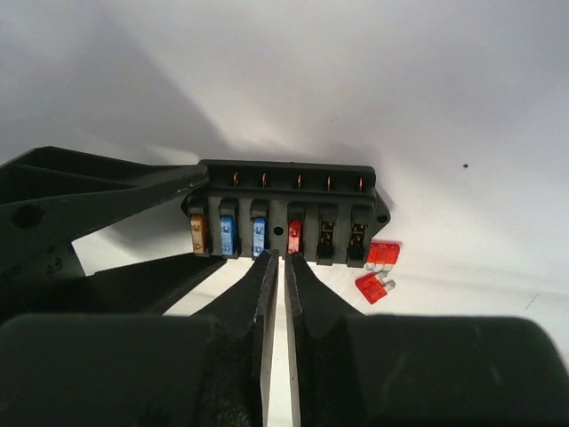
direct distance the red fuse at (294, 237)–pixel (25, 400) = 14.3 centimetres
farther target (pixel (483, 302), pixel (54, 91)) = Pixel (483, 302)
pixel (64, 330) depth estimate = 3.2 centimetres
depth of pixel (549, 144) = 16.5 centimetres
